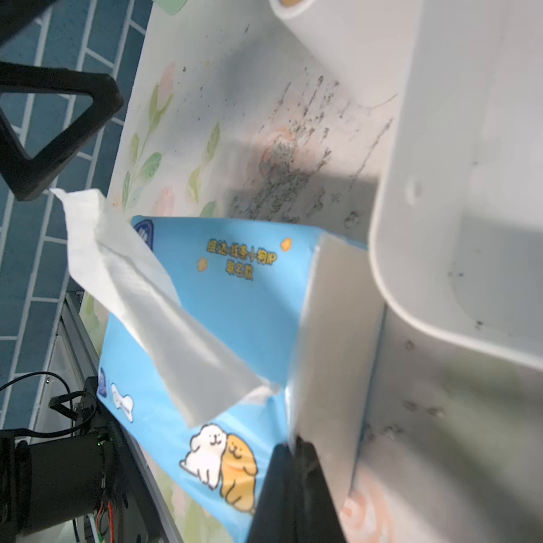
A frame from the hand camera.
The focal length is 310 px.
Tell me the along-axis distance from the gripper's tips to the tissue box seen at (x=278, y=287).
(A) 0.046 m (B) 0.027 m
B
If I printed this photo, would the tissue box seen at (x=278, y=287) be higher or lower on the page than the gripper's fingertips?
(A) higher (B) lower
A
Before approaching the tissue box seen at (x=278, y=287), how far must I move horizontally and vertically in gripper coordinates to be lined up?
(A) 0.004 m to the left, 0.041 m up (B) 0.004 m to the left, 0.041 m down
A
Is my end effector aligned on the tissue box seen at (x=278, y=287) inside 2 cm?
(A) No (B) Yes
A
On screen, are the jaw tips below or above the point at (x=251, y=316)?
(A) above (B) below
B
